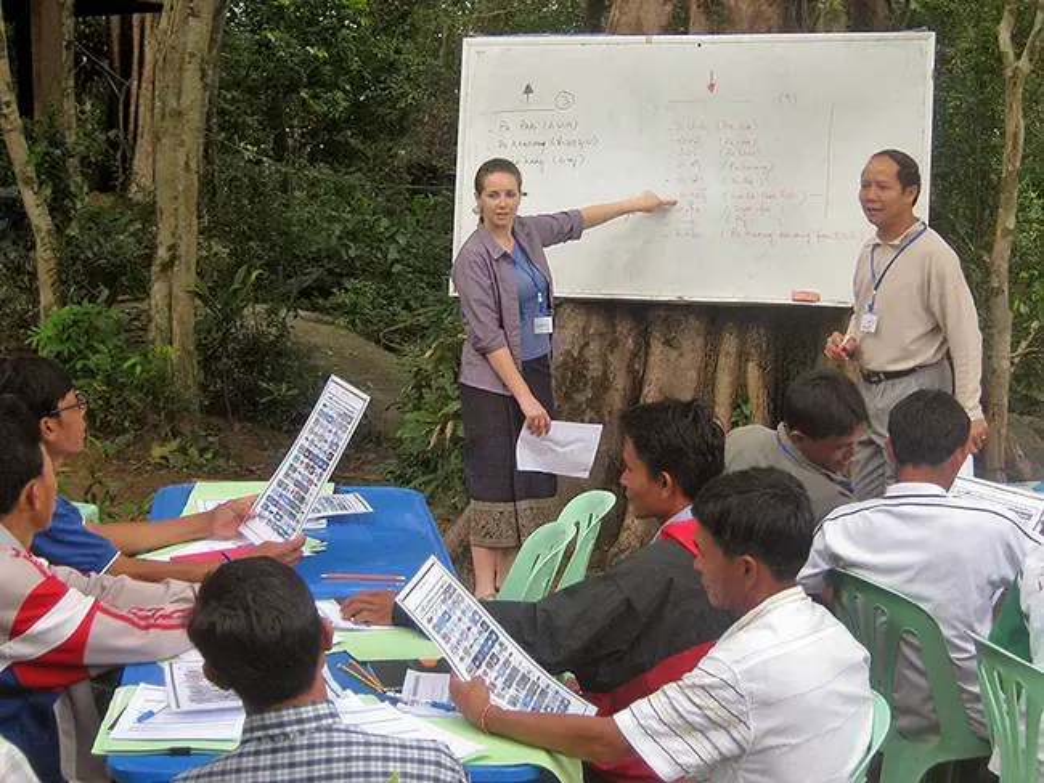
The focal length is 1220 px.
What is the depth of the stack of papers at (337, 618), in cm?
268.8
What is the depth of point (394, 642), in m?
2.545
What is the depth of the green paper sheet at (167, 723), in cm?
205.7
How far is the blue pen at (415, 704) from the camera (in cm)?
227.5
